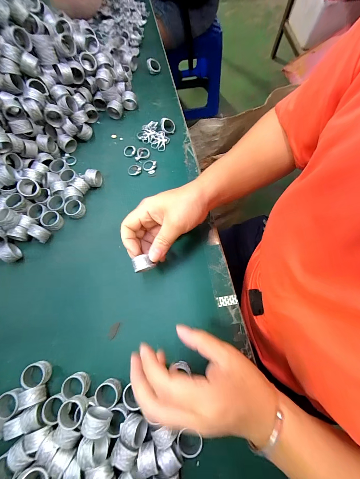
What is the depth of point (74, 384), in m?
0.248
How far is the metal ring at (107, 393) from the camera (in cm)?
25.5
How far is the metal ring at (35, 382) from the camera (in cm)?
26.3
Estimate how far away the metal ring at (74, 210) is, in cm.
34.3
